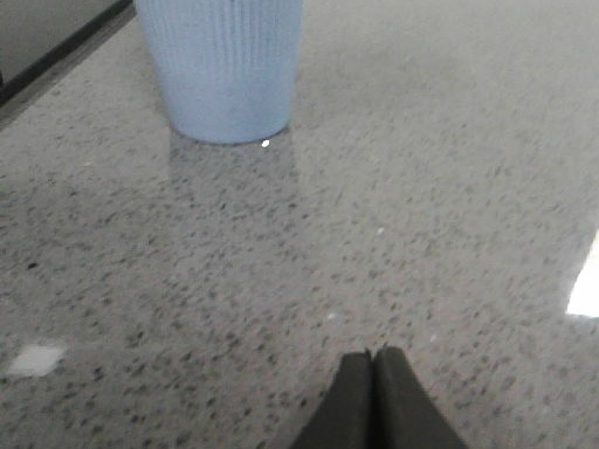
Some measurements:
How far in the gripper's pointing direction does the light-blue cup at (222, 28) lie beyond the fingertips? 5.4 inches.
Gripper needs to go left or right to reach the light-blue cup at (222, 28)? Left.
